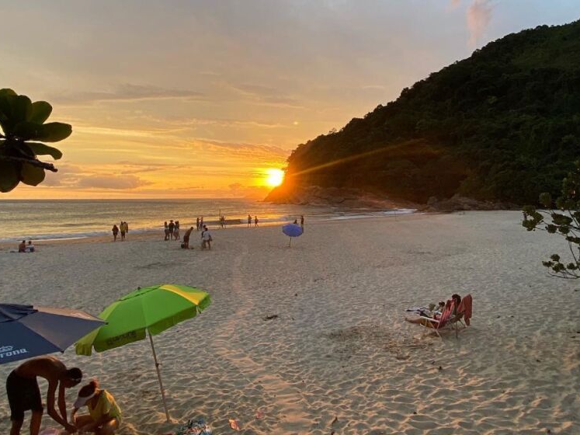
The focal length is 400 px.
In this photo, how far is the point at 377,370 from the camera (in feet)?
21.6

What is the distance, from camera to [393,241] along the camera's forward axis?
25.3 meters

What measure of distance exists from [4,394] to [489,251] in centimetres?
1932

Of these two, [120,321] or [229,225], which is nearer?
[120,321]

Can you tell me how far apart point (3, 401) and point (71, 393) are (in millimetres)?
932

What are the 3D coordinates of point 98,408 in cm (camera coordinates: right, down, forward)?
(-226, 225, 467)

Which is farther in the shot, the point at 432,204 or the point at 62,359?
the point at 432,204

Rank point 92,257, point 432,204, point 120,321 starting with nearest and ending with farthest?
point 120,321, point 92,257, point 432,204

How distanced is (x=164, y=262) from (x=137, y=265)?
1.22m

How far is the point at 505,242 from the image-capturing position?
22.4m

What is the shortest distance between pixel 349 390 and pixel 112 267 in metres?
14.8

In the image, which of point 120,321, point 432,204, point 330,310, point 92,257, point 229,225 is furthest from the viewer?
point 432,204

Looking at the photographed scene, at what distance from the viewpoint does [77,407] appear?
4663 millimetres

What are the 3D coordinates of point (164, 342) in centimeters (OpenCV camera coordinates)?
(-265, 262, 835)

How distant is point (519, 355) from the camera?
6878 millimetres

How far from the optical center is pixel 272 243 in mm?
25616

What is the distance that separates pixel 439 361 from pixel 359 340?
1.66 meters

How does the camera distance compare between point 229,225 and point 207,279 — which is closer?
point 207,279

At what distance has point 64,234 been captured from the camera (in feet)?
129

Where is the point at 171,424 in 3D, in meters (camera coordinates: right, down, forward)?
(-1.56, 2.71, 5.20)

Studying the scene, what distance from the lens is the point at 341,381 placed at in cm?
627

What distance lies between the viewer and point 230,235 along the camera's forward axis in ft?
105

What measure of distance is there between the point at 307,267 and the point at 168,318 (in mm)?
12310
